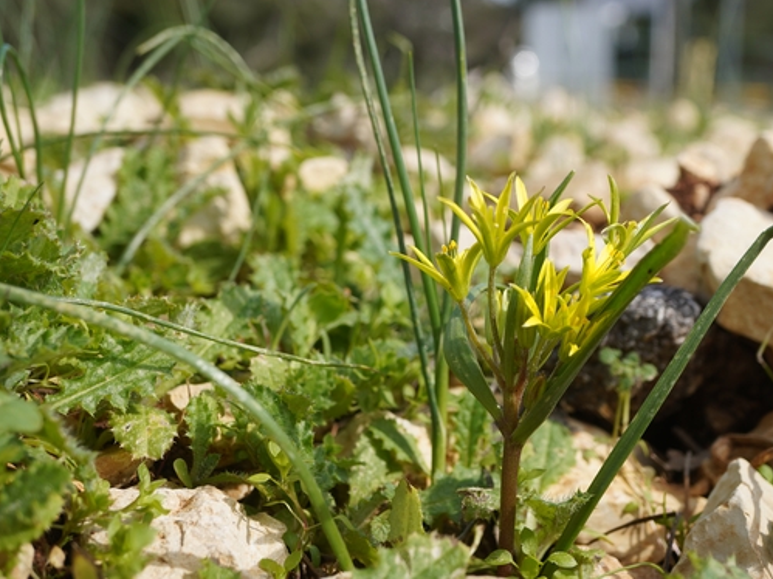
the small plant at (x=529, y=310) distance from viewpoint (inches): 8
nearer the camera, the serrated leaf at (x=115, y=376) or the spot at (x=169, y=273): serrated leaf at (x=115, y=376)
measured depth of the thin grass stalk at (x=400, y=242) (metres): 0.26
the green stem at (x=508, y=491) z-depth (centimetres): 23
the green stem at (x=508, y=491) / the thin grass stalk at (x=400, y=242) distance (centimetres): 6
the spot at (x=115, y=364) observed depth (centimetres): 24
